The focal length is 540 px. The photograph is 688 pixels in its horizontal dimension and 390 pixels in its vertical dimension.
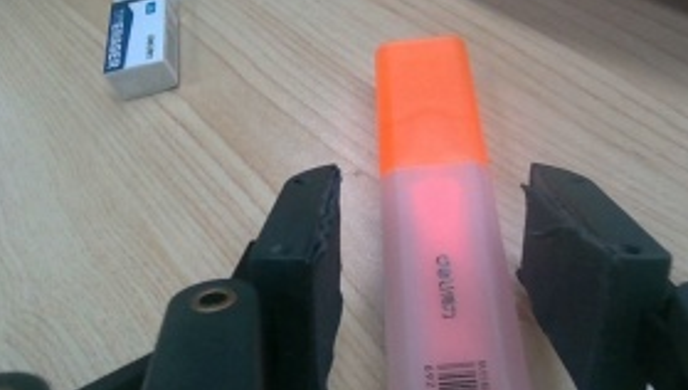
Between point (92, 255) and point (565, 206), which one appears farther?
point (92, 255)

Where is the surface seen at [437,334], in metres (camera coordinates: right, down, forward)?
(0.017, 0.024, 0.094)

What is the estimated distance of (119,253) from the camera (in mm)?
135

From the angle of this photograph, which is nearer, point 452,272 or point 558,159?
point 452,272

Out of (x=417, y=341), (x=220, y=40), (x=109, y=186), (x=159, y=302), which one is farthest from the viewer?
(x=220, y=40)

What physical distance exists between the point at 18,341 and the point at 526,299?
0.111 m

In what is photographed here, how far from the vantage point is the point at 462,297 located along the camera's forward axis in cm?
9.7

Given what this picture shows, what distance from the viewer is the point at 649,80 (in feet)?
0.442

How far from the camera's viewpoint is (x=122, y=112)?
6.39 inches

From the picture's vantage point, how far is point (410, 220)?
0.352ft

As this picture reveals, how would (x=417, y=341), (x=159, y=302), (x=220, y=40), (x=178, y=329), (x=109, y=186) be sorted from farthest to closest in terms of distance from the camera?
(x=220, y=40)
(x=109, y=186)
(x=159, y=302)
(x=417, y=341)
(x=178, y=329)

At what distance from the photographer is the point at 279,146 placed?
0.144 m

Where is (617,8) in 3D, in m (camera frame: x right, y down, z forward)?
(0.081, -0.055, 0.150)

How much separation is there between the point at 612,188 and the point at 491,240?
39 mm

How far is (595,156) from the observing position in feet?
0.411

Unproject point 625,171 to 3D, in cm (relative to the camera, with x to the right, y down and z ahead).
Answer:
(6.7, -0.6, 12.2)

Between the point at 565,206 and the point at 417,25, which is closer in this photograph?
the point at 565,206

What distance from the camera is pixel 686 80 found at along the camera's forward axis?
132mm

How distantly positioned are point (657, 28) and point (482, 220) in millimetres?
90

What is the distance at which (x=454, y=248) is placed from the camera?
0.103m

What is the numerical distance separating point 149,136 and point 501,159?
9.7 cm

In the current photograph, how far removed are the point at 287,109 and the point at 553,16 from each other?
0.274 feet

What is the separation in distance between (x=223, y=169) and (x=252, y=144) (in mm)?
10
